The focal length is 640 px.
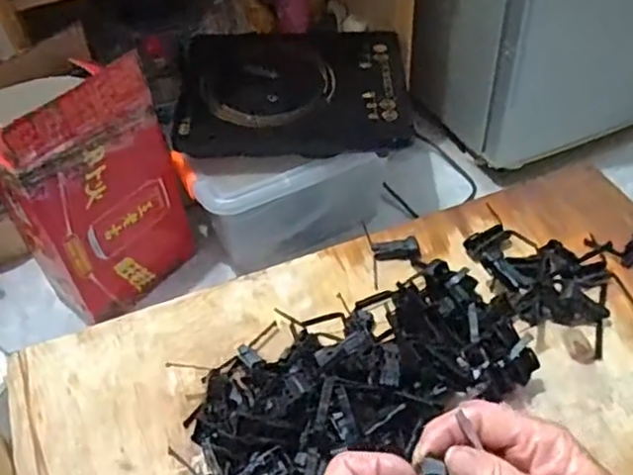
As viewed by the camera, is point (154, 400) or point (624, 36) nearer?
point (154, 400)

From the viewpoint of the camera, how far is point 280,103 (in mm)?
969

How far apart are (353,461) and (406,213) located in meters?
0.795

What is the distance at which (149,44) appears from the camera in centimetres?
103.3

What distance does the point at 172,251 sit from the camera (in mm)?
1014

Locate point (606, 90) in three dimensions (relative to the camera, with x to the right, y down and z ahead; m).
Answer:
(0.548, -0.277, 1.210)

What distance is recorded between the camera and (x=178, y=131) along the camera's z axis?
0.925 metres

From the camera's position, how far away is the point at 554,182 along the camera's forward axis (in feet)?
2.302

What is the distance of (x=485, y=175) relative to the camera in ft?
3.831

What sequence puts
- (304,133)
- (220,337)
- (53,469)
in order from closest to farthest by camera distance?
(53,469)
(220,337)
(304,133)

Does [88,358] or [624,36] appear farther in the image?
[624,36]

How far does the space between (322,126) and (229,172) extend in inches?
6.15

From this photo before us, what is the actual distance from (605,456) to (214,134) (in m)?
0.663

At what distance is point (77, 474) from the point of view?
51.6 cm

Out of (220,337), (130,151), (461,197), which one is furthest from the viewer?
(461,197)

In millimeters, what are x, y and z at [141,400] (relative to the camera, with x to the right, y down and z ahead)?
(-151, 141, 556)

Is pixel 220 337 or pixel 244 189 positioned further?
pixel 244 189

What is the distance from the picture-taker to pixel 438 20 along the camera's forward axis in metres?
1.069

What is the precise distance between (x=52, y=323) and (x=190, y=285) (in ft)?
0.722

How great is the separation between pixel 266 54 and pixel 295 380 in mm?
669

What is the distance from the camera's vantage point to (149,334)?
0.605 meters

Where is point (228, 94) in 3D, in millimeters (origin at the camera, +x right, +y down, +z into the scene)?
(-131, -214, 960)

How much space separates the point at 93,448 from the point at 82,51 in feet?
1.749
